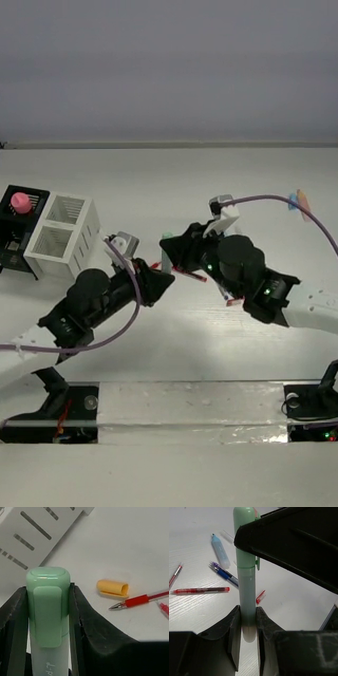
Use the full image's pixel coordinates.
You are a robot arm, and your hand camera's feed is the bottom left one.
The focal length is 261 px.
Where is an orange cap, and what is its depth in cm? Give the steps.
Pixel: (112, 588)
Edges: (96, 586), (128, 591)
Size in pixels = √((128 − 96)² + (591 − 586)²) = 32 px
True size ≈ 4.4 cm
Depth = focal length × true size ÷ size in pixels = 261 × 4.4 ÷ 32 = 35.9 cm
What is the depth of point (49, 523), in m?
0.407
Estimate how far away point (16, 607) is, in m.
0.111
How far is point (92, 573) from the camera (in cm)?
39.9
